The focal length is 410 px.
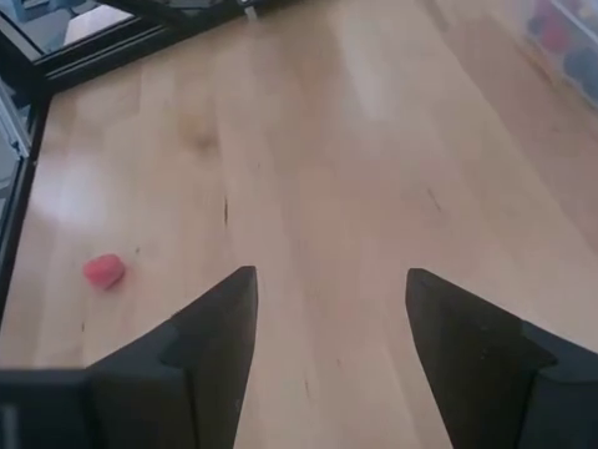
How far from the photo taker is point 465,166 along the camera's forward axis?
307mm

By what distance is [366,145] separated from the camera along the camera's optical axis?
34.5 cm

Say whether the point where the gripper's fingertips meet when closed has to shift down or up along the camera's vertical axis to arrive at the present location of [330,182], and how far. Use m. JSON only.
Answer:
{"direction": "up", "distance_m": 0.053}

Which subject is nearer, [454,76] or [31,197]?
[454,76]

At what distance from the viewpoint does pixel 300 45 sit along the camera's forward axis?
0.443m

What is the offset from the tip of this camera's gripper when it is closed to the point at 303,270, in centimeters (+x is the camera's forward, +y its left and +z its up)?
(19.2, 0.8, -1.5)

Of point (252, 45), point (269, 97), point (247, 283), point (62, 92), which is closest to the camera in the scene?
point (247, 283)

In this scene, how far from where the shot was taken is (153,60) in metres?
0.516

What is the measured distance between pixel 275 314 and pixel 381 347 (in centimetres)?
7.8

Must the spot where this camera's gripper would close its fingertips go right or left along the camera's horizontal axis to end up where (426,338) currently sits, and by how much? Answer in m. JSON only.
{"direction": "right", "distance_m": 0.018}

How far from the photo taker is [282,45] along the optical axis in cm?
45.3

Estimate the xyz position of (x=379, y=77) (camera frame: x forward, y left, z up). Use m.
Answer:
(0.382, -0.076, 0.139)

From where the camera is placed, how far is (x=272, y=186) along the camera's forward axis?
35.2cm

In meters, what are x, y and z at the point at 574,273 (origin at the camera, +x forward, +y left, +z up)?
(0.245, -0.170, -0.030)

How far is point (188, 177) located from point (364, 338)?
0.228 meters

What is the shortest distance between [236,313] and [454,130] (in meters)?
0.299

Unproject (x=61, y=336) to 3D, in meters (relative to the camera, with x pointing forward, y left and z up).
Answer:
(0.334, 0.197, -0.093)

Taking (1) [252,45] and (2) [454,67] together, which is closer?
(2) [454,67]

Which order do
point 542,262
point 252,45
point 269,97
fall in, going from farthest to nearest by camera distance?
1. point 252,45
2. point 269,97
3. point 542,262

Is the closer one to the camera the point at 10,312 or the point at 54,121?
the point at 10,312

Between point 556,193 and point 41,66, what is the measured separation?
2.012 feet

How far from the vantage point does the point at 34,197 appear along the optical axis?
0.444 meters

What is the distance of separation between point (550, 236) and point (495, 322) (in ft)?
0.749

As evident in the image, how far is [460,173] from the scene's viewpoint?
305 mm

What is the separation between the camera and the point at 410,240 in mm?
289

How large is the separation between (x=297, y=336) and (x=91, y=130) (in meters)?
0.369

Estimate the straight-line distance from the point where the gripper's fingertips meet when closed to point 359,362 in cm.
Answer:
16.3
